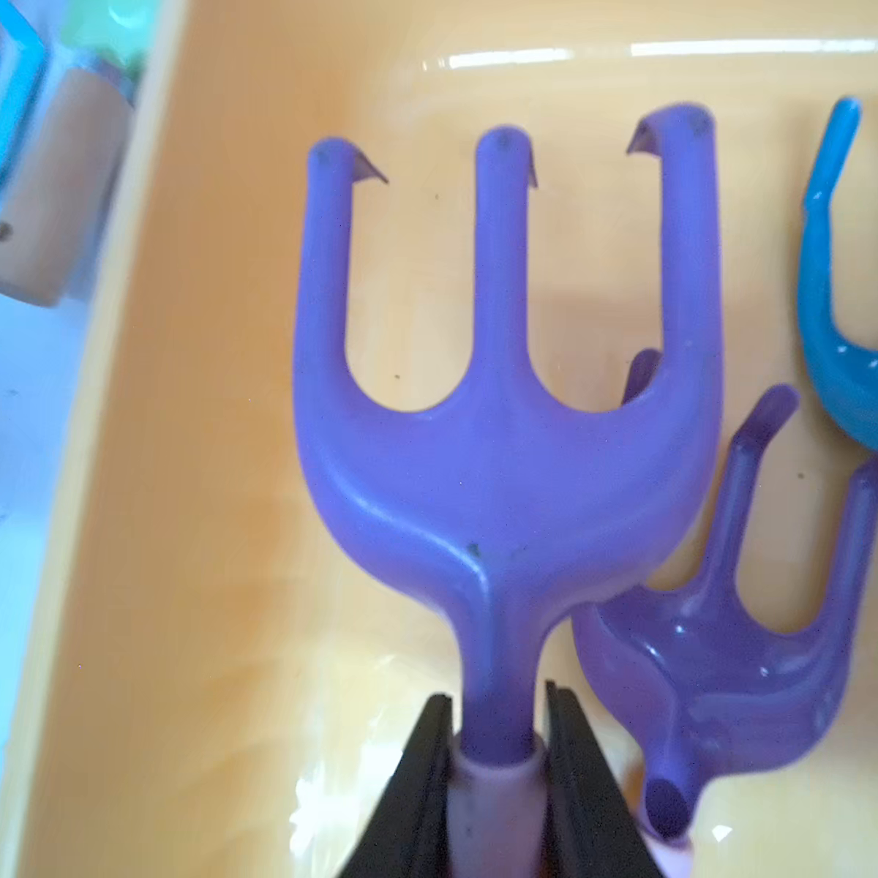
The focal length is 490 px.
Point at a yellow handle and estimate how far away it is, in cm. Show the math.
Position in the image: (28, 257)
Edge pixels: (12, 297), (105, 80)
Size in pixels = √((105 − 12)² + (297 − 80)²) = 236 px
Actual size ≈ 8.8 cm
Distance from the camera = focal length × actual size ÷ size in pixels = 490 × 8.8 ÷ 236 = 18.3 cm
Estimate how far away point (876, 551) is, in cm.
13.4
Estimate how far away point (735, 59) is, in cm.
15.4
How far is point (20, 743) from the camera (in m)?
0.096
